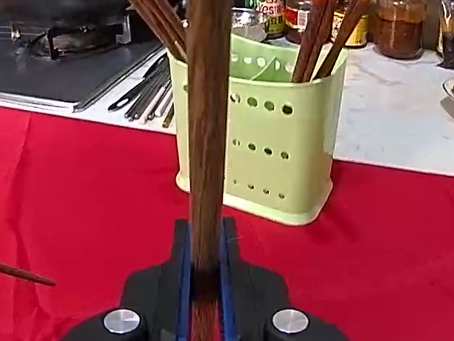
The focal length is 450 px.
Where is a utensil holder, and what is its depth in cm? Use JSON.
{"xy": [283, 127], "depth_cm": 34.0}
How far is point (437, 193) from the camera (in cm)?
39.5
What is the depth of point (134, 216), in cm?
39.2
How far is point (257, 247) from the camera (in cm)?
35.4
